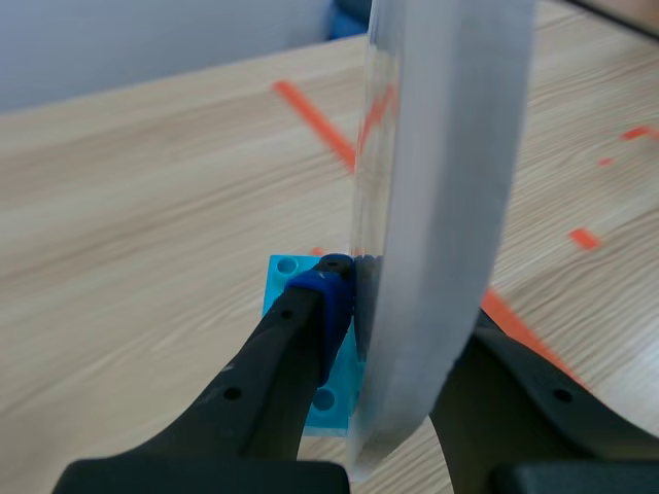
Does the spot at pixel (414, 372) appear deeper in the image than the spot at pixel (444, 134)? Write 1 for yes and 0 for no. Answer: 1
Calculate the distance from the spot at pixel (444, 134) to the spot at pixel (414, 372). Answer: Around 51 millimetres
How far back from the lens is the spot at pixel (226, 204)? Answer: Around 327 millimetres
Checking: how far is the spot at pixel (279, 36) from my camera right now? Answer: Around 1371 millimetres
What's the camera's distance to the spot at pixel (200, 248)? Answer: Around 297 millimetres
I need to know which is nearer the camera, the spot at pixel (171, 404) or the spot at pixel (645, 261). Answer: The spot at pixel (171, 404)
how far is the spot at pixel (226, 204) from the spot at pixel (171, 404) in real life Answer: Around 161 millimetres
